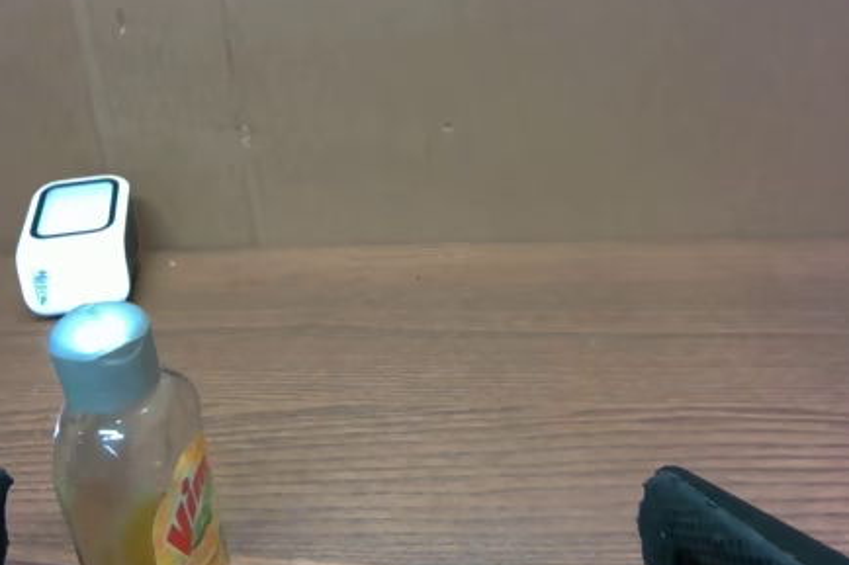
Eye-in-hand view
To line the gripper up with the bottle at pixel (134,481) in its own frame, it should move 66 mm left and 77 mm down.
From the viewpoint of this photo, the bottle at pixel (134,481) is 202 mm away.
